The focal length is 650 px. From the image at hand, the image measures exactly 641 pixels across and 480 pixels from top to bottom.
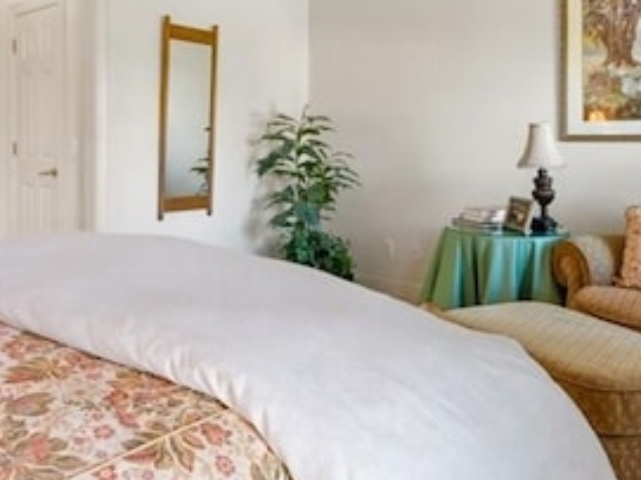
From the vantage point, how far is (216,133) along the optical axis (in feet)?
13.3

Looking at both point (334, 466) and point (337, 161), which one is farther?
point (337, 161)

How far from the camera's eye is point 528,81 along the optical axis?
146 inches

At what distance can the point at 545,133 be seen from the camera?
329cm

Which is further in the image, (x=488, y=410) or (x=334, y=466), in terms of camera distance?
(x=488, y=410)

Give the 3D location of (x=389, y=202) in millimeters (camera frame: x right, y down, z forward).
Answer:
(434, -275, 4403)

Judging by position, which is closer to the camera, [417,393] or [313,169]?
[417,393]

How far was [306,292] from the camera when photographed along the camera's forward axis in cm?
140

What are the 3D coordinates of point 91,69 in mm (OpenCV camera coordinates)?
(-1269, -938, 3363)

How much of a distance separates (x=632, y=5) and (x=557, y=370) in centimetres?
221

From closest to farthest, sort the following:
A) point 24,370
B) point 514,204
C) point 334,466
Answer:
1. point 334,466
2. point 24,370
3. point 514,204

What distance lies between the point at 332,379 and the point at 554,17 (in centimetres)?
318

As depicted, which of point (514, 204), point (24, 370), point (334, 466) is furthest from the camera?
point (514, 204)

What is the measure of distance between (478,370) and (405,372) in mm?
189

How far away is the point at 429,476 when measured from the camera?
1017mm

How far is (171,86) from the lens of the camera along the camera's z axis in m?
3.74

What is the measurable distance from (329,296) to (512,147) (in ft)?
9.00

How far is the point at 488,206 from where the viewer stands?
3.84 m

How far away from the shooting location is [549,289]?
10.3 ft

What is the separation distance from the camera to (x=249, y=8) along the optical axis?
4.16 metres

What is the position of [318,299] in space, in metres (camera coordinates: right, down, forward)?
(-0.01, 0.11, 1.35)

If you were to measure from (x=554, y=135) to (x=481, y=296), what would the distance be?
106 cm

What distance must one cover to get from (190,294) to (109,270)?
0.93 feet
